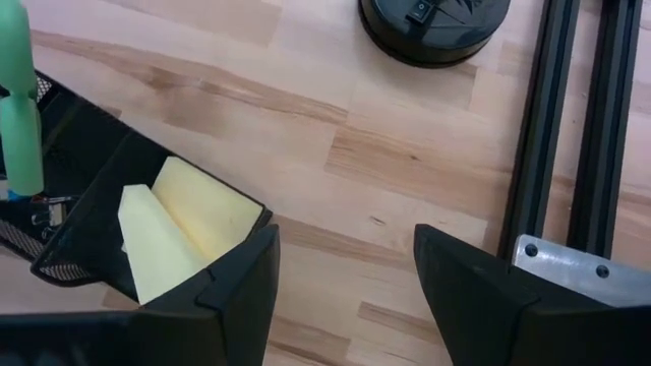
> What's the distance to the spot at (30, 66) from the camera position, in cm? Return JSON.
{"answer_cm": 12.0}
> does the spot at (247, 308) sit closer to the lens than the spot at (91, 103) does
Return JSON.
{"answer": true}
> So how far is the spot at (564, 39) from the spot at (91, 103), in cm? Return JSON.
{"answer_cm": 39.3}
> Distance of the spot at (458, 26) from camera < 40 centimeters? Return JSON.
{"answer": true}
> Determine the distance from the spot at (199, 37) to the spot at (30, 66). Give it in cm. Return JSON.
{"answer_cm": 18.5}
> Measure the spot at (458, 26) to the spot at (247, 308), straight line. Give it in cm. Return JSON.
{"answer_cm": 27.8}
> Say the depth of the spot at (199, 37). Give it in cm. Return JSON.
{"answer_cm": 28.5}
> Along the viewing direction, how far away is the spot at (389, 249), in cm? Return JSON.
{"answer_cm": 26.0}
